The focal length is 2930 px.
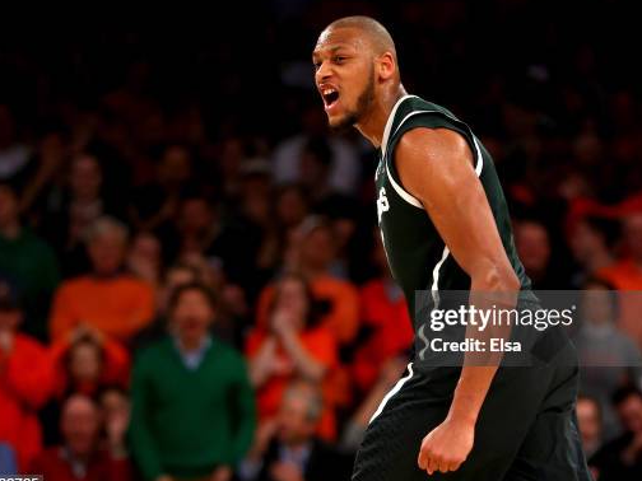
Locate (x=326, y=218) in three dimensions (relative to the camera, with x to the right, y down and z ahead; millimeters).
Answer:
(35, -135, 17672)

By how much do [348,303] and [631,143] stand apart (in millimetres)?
3987

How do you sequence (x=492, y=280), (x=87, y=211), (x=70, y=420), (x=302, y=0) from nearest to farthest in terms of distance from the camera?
1. (x=492, y=280)
2. (x=70, y=420)
3. (x=87, y=211)
4. (x=302, y=0)

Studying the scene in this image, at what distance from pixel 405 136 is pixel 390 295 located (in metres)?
9.24

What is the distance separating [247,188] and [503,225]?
1097 cm

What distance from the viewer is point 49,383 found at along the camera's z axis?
15.2 metres

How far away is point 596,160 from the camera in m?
19.4

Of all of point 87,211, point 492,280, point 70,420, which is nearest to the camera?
point 492,280

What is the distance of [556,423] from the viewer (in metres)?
7.57

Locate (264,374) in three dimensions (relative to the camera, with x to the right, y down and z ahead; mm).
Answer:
(-304, 722, 15714)

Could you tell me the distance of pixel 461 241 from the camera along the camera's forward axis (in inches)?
278

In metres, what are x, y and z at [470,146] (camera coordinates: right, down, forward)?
(0.37, -0.23, 7.32)

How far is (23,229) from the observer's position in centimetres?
1719

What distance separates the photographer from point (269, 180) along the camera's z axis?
19.1m

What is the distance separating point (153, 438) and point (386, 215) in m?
7.35

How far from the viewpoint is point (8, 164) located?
19.1 metres

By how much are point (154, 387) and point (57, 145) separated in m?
4.16

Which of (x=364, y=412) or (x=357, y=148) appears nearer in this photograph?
(x=364, y=412)

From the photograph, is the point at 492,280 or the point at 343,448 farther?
the point at 343,448

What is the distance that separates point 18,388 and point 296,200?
3171 mm

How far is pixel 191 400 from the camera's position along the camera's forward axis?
49.1ft

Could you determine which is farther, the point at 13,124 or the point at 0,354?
the point at 13,124

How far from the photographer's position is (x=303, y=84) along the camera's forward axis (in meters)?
21.9
